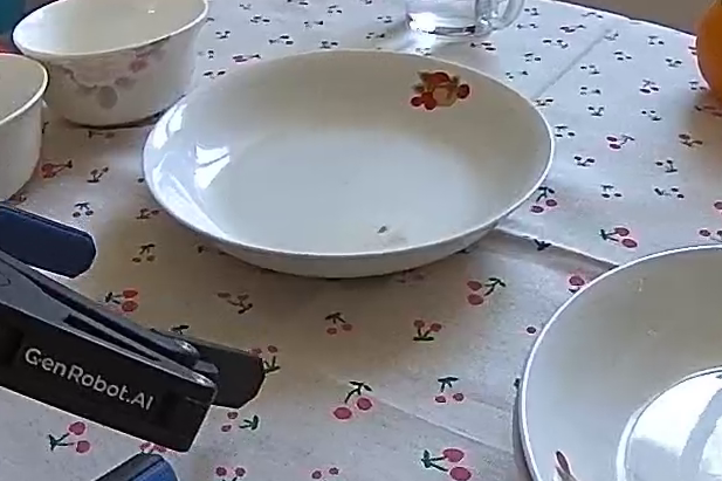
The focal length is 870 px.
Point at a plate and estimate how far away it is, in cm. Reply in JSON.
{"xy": [318, 164], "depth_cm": 42.5}
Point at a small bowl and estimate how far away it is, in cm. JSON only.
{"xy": [117, 84], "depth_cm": 41.8}
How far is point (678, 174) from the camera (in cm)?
43.4
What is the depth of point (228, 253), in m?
0.364
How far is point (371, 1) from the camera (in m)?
0.612
